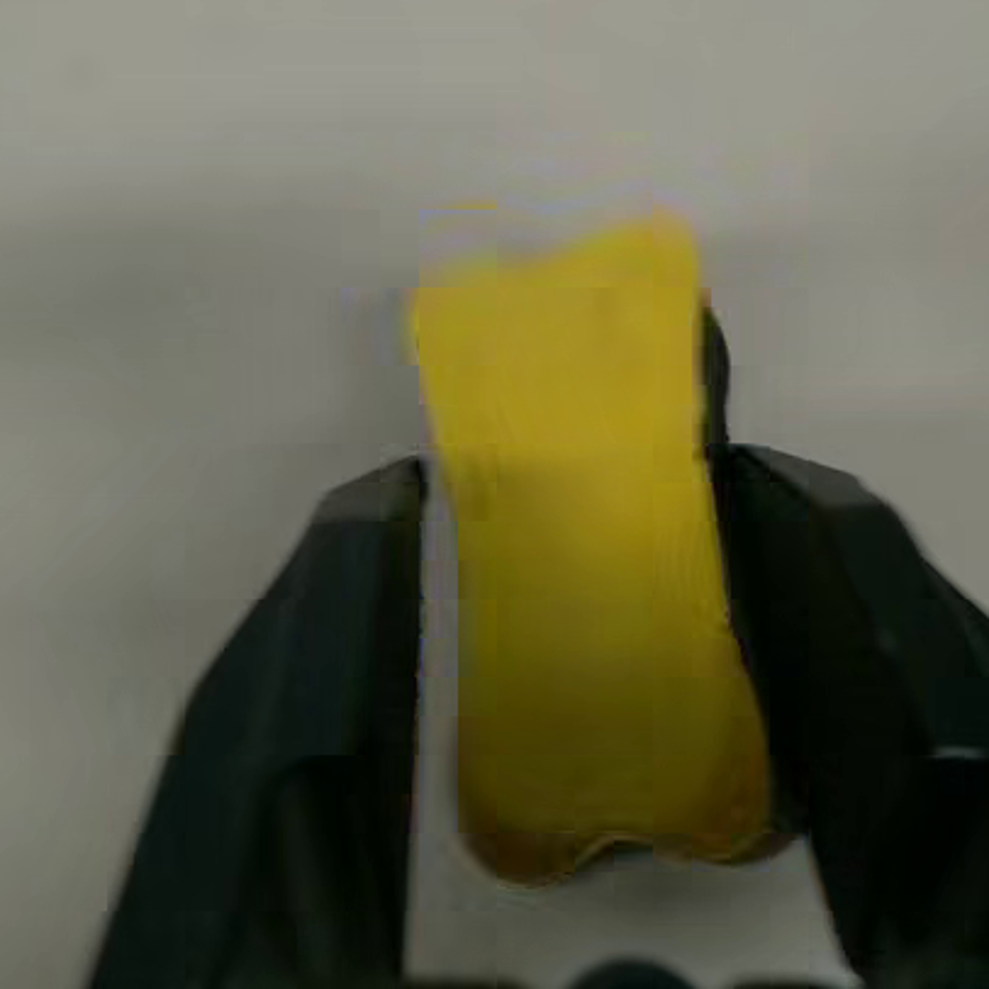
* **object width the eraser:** 2.5 cm
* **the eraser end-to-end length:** 5.6 cm
